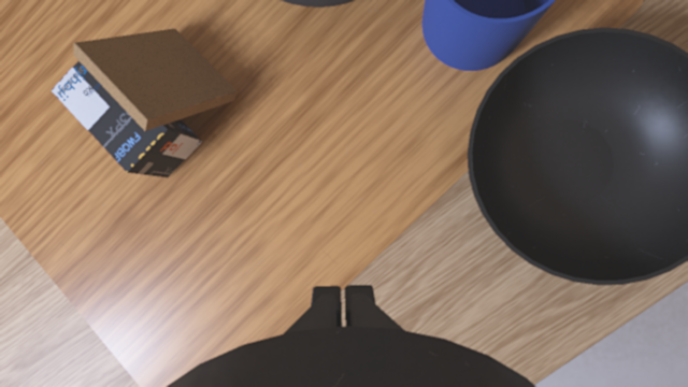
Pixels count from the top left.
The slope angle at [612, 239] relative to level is 43°.
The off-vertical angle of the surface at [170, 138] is 0°.
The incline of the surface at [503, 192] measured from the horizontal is 34°.
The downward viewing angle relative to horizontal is 83°.
